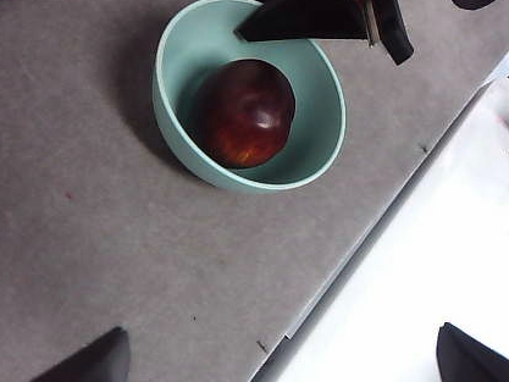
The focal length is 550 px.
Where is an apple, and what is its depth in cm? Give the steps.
Pixel: (244, 103)
Edge pixels: (242, 168), (246, 59)
Apparent size = sqrt((246 - 242)^2 + (168 - 59)^2) = 109 px
True size: about 6.2 cm
Distance = focal length * true size / apparent size = 550 * 6.2 / 109 = 31.3 cm
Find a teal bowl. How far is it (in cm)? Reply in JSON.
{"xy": [198, 42], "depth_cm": 33.7}
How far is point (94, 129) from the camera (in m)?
0.32
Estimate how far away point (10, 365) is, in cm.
26.6
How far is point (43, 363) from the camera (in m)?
0.27
